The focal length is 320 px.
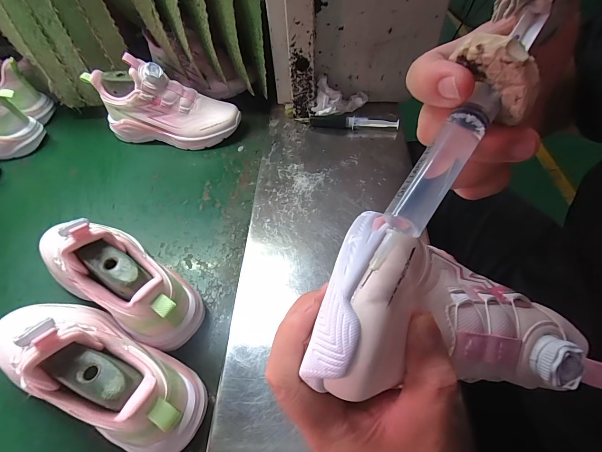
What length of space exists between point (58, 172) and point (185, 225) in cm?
29.7

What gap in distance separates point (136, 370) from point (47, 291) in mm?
233

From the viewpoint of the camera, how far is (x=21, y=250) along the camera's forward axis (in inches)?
18.03

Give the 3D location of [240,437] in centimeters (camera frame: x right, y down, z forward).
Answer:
(-5.5, 19.3, 29.0)

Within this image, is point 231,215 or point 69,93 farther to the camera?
point 69,93

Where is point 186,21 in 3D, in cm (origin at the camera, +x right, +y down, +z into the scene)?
(-19.0, -34.0, 52.7)

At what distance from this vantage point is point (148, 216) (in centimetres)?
49.8

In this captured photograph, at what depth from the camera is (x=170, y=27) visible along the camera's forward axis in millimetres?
531

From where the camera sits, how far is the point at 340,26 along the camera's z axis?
0.497 metres

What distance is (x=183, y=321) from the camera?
1.157 ft

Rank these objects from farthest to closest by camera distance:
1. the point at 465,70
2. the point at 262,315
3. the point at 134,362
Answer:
the point at 262,315
the point at 134,362
the point at 465,70

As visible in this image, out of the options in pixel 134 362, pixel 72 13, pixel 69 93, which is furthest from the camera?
pixel 69 93

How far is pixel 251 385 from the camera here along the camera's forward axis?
313 millimetres

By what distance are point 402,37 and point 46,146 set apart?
0.690 m

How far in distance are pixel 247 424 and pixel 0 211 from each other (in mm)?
529

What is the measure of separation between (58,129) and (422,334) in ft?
2.602

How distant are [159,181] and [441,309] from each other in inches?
19.85

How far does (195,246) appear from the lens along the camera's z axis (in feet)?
1.513

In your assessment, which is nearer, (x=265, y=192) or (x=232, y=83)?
(x=265, y=192)

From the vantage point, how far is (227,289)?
0.416 meters

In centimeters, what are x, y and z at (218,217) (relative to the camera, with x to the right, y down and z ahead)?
(-12.7, -1.4, 49.1)

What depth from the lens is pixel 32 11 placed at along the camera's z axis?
1.672ft

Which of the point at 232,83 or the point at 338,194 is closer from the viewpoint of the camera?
the point at 338,194
